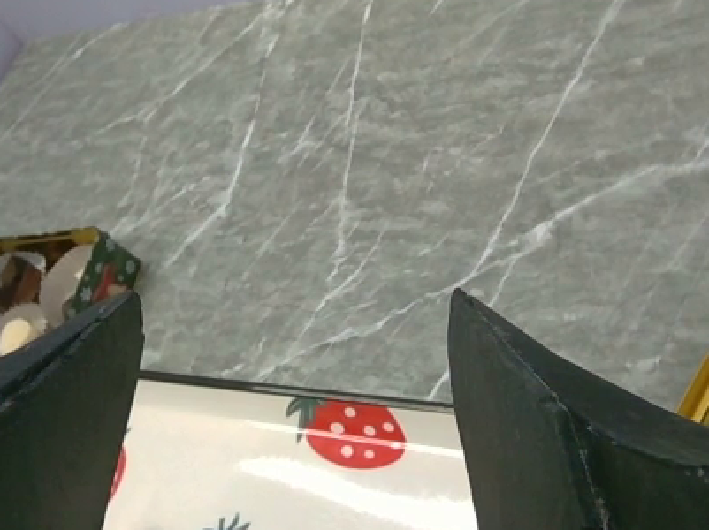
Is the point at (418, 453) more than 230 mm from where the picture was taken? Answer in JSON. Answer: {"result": true}
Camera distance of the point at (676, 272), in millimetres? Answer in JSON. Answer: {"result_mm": 396}
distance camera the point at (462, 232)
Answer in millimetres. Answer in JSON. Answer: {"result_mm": 467}
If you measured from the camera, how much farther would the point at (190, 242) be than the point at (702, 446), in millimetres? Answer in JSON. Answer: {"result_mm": 499}
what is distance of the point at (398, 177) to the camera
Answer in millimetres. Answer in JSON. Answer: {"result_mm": 513}
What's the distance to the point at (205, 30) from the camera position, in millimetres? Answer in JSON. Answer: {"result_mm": 722}
